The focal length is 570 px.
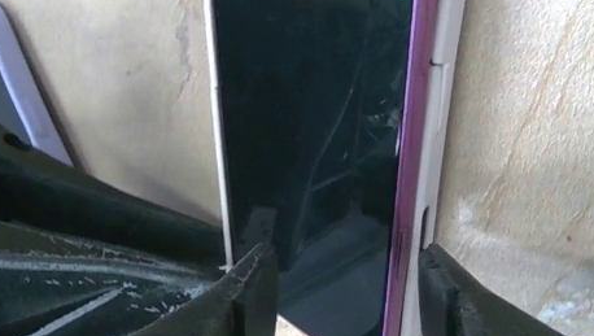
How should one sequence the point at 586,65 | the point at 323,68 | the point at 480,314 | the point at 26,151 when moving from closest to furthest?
the point at 480,314
the point at 586,65
the point at 323,68
the point at 26,151

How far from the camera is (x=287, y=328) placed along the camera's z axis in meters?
0.221

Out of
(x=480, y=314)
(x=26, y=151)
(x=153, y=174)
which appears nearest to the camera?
(x=480, y=314)

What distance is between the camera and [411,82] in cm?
12.9

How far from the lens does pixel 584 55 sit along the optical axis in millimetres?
122

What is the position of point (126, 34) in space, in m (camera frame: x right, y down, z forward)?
(-0.062, -0.049, 0.218)

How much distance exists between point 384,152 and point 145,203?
101mm

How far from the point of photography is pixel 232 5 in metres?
0.159

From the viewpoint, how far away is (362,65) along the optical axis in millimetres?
136

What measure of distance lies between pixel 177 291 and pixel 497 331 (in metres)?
0.116

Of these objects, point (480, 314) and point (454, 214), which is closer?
point (480, 314)

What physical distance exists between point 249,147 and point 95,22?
0.311 feet

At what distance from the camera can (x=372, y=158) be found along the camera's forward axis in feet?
0.470

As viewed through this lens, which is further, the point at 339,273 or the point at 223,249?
the point at 223,249

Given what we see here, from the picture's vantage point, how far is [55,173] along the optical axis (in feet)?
0.644

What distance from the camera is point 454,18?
0.421 feet

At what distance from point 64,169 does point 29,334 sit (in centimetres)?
5.6

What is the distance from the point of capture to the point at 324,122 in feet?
0.495

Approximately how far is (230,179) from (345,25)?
72 millimetres

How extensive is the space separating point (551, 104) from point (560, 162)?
15 millimetres

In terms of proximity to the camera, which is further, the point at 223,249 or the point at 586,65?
the point at 223,249

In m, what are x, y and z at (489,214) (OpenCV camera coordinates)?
(0.053, 0.013, 0.150)

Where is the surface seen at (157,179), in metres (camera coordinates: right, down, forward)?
(-0.056, 0.005, 0.238)
